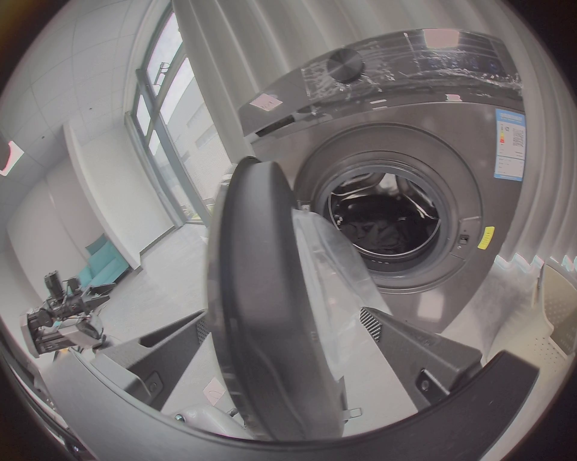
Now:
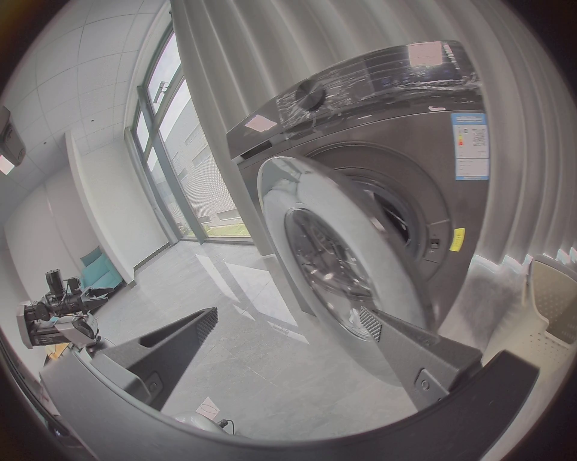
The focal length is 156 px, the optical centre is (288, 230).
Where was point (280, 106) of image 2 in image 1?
[307, 76]
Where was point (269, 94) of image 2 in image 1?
[281, 70]
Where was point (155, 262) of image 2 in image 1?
[161, 246]
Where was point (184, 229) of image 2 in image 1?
[188, 211]
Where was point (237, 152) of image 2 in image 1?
[251, 128]
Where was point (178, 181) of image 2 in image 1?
[182, 164]
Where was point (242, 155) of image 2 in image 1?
[258, 132]
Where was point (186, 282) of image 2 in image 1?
[193, 266]
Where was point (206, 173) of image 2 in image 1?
[210, 155]
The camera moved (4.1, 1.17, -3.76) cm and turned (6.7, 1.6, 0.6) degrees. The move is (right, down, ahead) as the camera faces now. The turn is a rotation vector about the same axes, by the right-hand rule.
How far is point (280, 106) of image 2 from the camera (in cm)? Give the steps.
Match in image 1: (307, 76)
Lens distortion: too large to triangulate
Estimated depth ≈ 27.5 cm
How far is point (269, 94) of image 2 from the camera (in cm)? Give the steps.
Match in image 1: (281, 70)
Lens distortion: too large to triangulate
Estimated depth ≈ 61.4 cm
